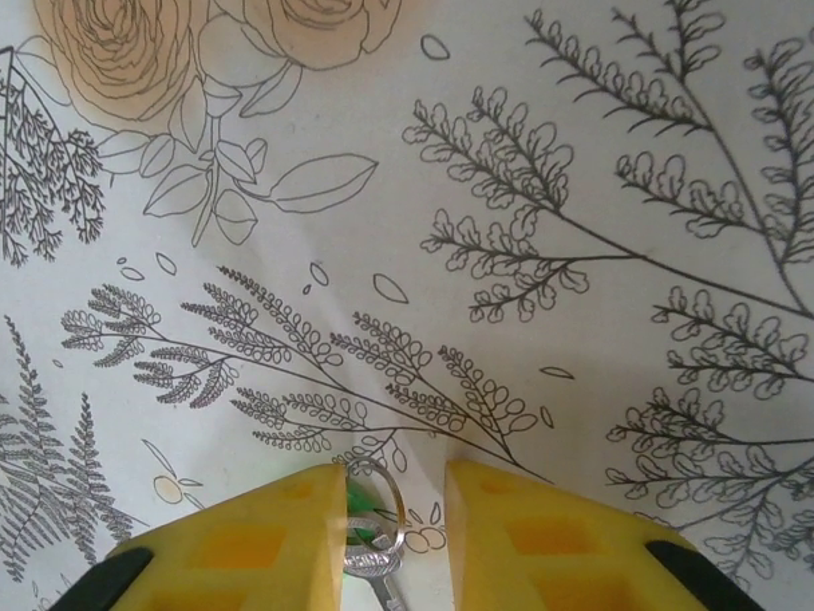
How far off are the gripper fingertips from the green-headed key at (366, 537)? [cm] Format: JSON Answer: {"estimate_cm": 1.9}
